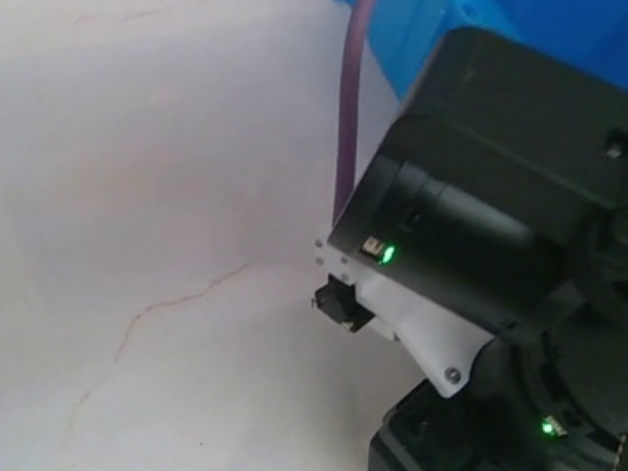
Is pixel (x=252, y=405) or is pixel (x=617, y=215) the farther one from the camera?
pixel (x=252, y=405)
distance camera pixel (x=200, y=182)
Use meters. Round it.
0.40
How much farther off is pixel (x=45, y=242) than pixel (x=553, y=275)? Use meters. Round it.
0.20
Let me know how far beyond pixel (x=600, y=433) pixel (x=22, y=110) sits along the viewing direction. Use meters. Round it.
0.20
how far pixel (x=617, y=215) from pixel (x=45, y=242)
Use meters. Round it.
0.31
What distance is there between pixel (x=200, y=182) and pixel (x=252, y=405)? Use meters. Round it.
0.14
